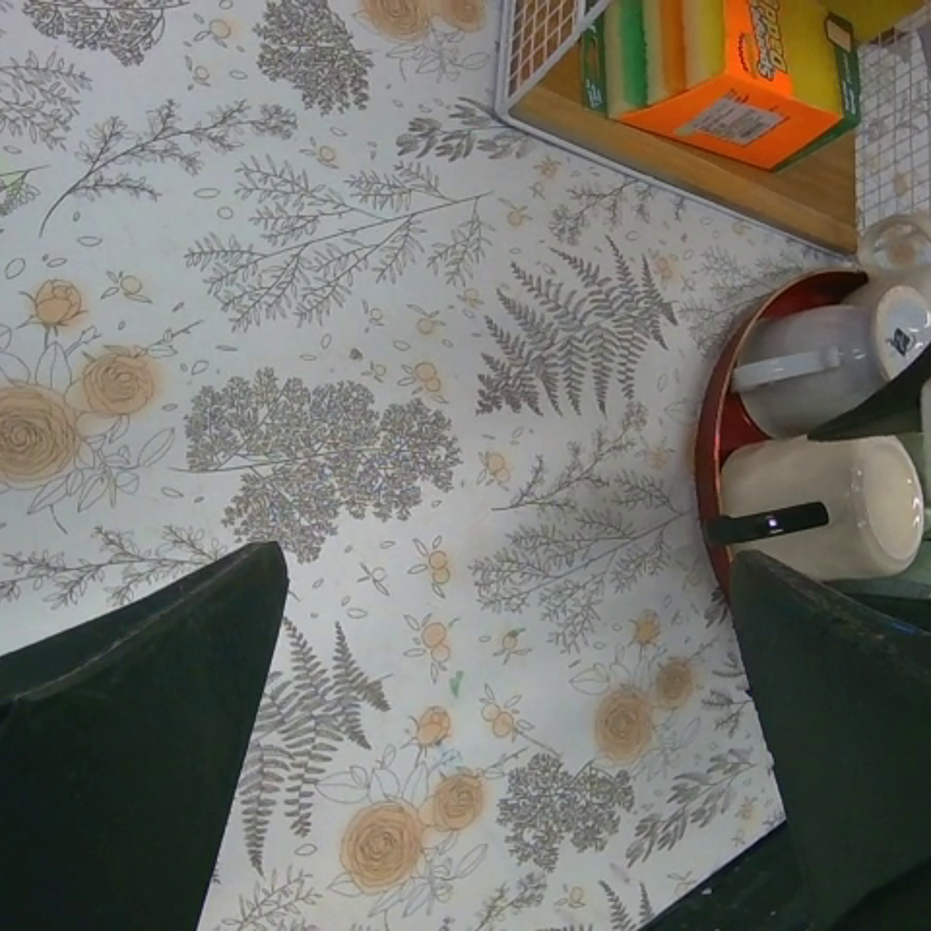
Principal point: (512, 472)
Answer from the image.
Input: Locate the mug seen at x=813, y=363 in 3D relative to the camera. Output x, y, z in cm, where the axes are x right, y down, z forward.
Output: (17.5, -6.3, 44.0)
